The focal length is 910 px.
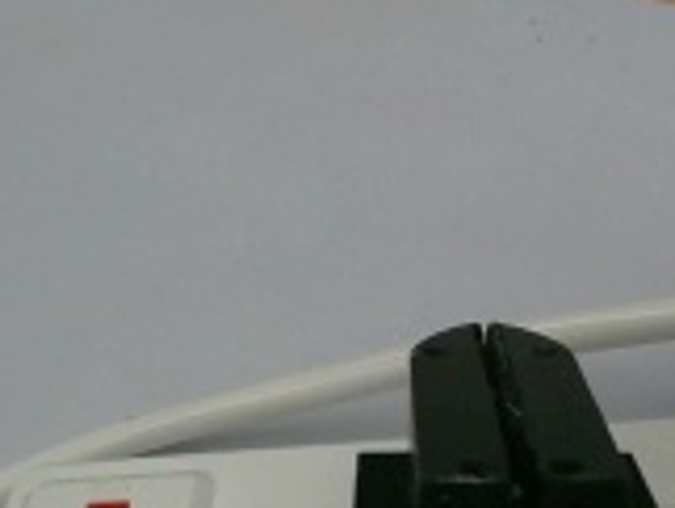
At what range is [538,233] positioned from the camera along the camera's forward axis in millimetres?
189

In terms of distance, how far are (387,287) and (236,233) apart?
0.140 feet

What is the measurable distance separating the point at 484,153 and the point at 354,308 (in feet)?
0.179

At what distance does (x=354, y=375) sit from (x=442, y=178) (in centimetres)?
7.3

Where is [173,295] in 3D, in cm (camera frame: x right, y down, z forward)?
(-3.5, 0.9, 20.0)

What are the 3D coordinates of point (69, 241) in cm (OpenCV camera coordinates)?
(-6.3, -0.3, 22.3)

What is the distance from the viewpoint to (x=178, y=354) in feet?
0.612

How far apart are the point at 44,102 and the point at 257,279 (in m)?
0.115

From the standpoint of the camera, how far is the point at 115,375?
0.609 feet

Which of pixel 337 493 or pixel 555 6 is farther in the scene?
pixel 555 6

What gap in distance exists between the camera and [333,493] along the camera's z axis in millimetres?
122

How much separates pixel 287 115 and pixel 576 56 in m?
0.076

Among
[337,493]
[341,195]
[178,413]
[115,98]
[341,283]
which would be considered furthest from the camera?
[115,98]

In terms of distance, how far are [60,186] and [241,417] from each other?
0.367ft

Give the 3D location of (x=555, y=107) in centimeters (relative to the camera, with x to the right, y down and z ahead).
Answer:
(5.3, -3.5, 22.0)

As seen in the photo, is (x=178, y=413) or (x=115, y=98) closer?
(x=178, y=413)

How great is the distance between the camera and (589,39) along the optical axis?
0.788ft

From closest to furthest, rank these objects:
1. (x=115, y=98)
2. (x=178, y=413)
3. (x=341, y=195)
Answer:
(x=178, y=413)
(x=341, y=195)
(x=115, y=98)

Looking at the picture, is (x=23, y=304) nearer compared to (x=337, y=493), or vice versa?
(x=337, y=493)

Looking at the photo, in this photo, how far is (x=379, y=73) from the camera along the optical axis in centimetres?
24.9

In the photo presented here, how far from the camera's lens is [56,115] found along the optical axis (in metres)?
0.271

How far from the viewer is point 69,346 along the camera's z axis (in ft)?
0.643

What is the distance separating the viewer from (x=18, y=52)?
1.004 ft
